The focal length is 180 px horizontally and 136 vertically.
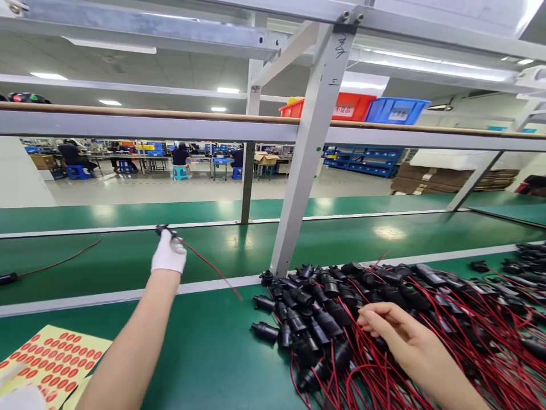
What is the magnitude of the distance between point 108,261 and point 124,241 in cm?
11.1

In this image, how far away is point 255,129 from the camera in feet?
1.270

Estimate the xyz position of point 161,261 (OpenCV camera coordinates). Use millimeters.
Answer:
(-229, 157, 333)

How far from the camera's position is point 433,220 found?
167.3cm

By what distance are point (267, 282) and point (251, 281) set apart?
5.9 centimetres

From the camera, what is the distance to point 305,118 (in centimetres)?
35.3

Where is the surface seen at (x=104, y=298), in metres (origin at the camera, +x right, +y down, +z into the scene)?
(-0.429, 0.321, 0.383)

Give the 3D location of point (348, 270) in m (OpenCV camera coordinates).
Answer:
(0.201, 0.242, 0.554)

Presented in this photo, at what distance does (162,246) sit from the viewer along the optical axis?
36.9 centimetres

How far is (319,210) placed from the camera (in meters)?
7.018

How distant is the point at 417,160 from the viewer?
9.694 feet

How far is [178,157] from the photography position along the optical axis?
3917 mm

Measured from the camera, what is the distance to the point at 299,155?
379 mm

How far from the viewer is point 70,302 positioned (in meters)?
0.347

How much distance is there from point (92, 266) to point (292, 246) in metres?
0.736

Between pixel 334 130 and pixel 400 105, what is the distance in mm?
153
